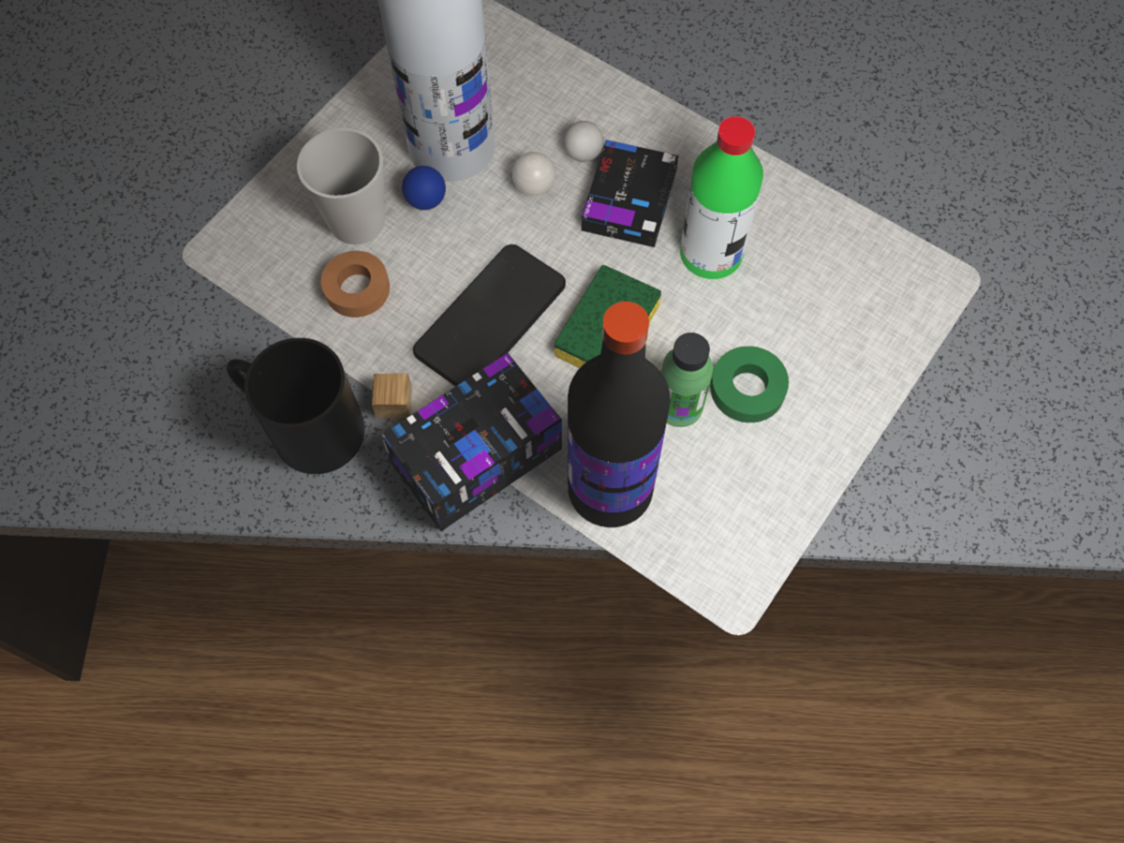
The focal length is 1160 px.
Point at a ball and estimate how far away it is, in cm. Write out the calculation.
Pixel: (423, 187)
Opposite edges: (423, 166), (423, 210)
Apparent size = 210 - 166 = 44 px
Real size: about 4.2 cm
Distance from the camera = focal length * real size / apparent size = 1160 * 4.2 / 44 = 110.7 cm
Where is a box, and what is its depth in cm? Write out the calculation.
Pixel: (474, 440)
Opposite edges: (407, 485), (541, 394)
Apparent size = sqrt((541 - 407)^2 + (485 - 394)^2) = 162 px
Real size: about 13.7 cm
Distance from the camera = focal length * real size / apparent size = 1160 * 13.7 / 162 = 98.1 cm
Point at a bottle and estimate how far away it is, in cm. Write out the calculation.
Pixel: (721, 201)
Opposite edges: (689, 189), (755, 205)
Apparent size = sqrt((755 - 689)^2 + (205 - 189)^2) = 68 px
Real size: about 6.0 cm
Distance from the camera = focal length * real size / apparent size = 1160 * 6.0 / 68 = 102.4 cm
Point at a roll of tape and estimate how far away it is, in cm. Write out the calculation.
Pixel: (348, 269)
Opposite edges: (324, 294), (386, 273)
Apparent size = sqrt((386 - 324)^2 + (294 - 273)^2) = 65 px
Real size: about 6.1 cm
Distance from the camera = focal length * real size / apparent size = 1160 * 6.1 / 65 = 108.9 cm
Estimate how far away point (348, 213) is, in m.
1.067
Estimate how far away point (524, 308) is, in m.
1.091
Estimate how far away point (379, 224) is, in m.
1.121
